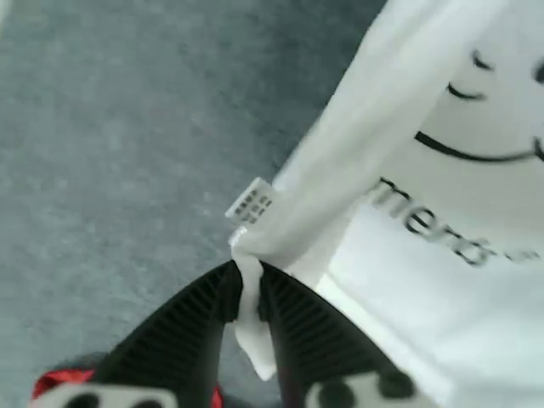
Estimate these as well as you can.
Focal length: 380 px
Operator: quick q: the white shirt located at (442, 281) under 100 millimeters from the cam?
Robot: no
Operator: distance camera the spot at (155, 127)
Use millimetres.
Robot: 220
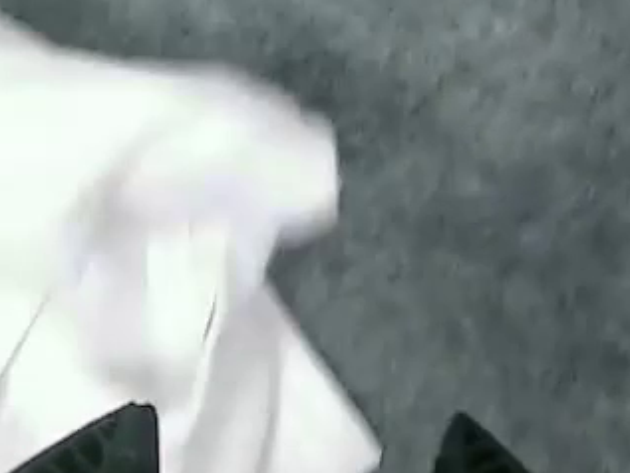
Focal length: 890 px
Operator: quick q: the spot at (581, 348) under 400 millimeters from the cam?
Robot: yes
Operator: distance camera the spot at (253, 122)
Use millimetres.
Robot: 223
